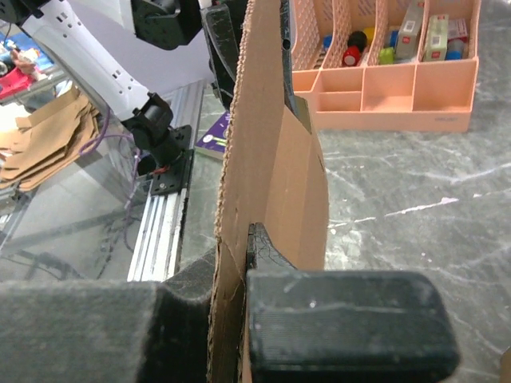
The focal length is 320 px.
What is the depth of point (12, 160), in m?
0.912
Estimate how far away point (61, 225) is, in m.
0.700
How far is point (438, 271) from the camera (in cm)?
38.5
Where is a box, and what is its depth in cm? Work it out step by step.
Position in the image: (435, 47)
Endpoints: (426, 36), (447, 39)
Size in pixels = √((447 - 426)² + (39 - 36)²) = 21 px
True size ≈ 3.6 cm
Distance from the camera = focal length · true size / size in pixels = 320 · 3.6 / 21 = 54.9 cm
